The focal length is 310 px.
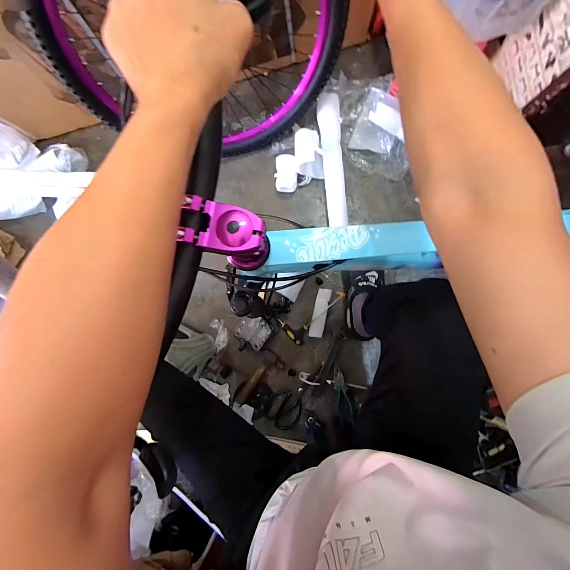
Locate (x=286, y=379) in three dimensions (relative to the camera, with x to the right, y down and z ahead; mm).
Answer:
(4, 288, 937)

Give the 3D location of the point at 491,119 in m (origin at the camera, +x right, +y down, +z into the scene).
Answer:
(0.151, -0.121, 0.224)

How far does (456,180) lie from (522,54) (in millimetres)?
830

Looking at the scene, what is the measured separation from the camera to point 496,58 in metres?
0.835

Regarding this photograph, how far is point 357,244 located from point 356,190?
0.653 metres

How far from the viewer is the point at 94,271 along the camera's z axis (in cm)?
16.1

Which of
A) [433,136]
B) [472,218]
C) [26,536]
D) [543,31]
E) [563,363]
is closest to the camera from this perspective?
[26,536]

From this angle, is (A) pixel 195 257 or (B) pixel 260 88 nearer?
(A) pixel 195 257

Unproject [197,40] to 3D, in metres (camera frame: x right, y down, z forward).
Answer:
(-0.058, -0.162, 0.204)

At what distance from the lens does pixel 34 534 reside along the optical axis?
0.416 feet

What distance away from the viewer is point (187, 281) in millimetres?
268

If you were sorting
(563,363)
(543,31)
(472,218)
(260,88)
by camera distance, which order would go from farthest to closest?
(260,88)
(543,31)
(472,218)
(563,363)

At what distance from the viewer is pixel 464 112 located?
23.3 centimetres

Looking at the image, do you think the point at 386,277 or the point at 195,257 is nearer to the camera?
the point at 195,257

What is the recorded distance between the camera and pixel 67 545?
0.137 meters

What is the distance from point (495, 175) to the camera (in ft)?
0.733

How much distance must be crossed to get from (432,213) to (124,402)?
0.262 m

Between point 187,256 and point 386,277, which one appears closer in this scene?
point 187,256

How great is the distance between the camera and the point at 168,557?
0.884 metres

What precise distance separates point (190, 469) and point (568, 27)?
118.0 cm

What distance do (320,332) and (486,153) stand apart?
0.741 meters

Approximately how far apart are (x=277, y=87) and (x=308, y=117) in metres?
0.158

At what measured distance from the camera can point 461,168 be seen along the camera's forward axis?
239mm
